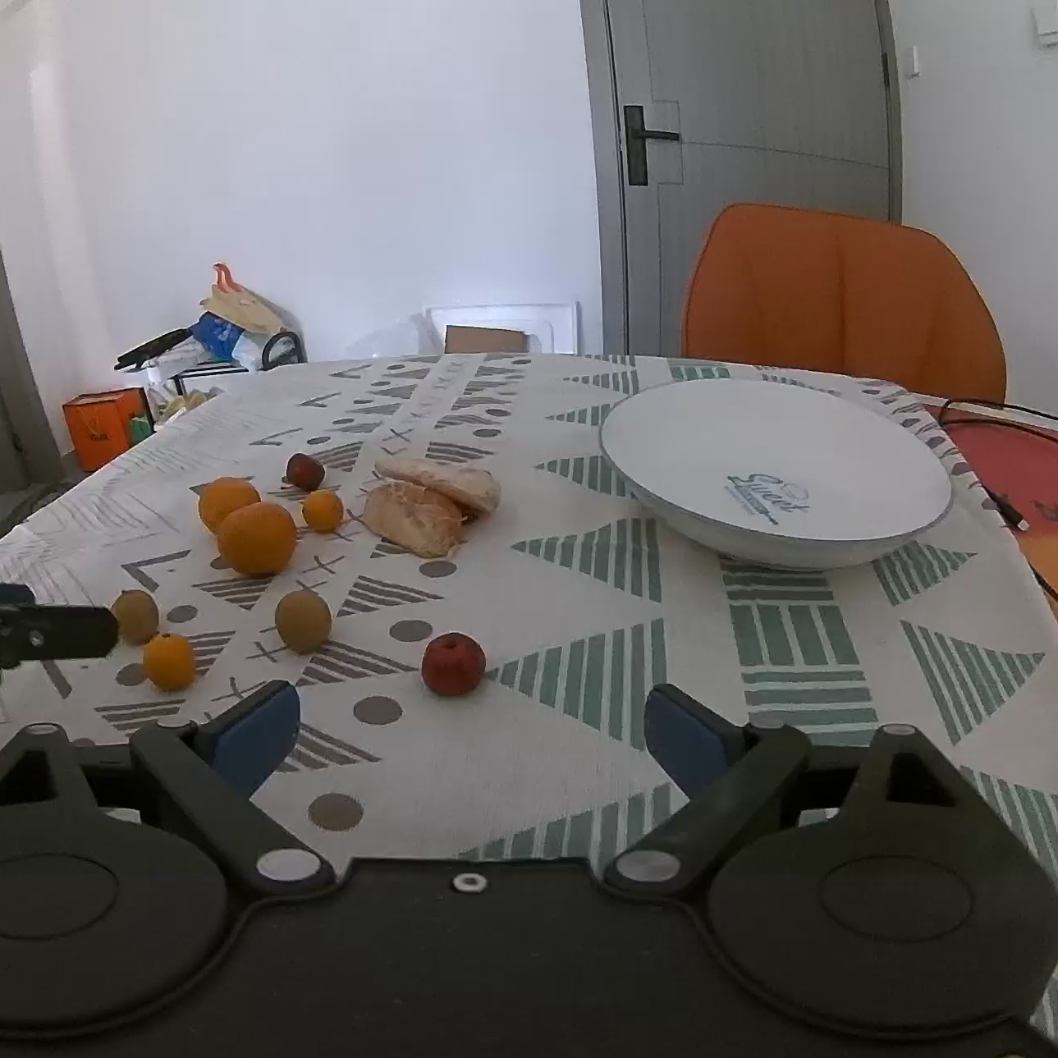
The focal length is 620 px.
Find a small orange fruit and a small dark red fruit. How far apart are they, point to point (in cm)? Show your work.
Small orange fruit: at (258, 538), depth ≈ 30.3 cm
Small dark red fruit: at (454, 657), depth ≈ 22.9 cm
Gap in the image plane ≈ 11.3 cm
Depth gap = 30.3 − 22.9 = 7.4 cm
Distance = √(gap in the image plane² + depth gap²) = √(11.3² + 7.4²) = 13.5 cm
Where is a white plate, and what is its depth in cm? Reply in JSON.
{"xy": [769, 472], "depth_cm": 34.8}
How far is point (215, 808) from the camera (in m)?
0.065
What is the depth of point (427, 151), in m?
1.538
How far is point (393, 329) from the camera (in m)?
1.729
